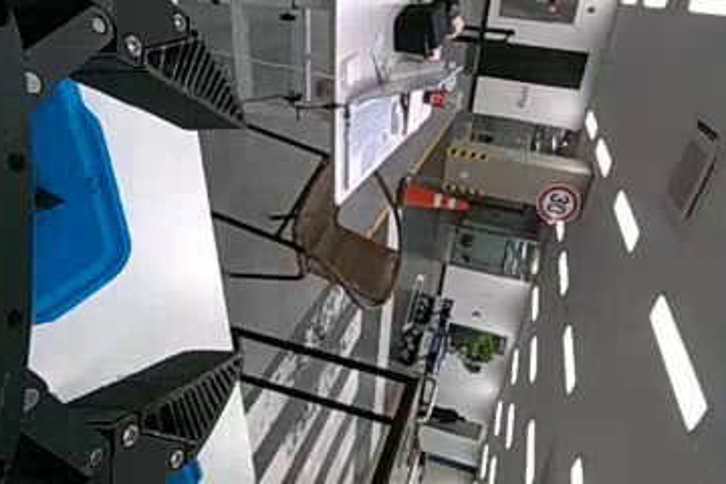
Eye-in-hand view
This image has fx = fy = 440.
(1) Does the round red-rimmed sign come in narrower than 86 centimetres?
Solution: Yes
(2) left or right: which way does the round red-rimmed sign go to reach the blue bin at (83,247)?
Solution: left
(3) Which is true of the blue bin at (83,247) compared with the round red-rimmed sign: it is farther from the camera, or it is closer to the camera?
Solution: closer
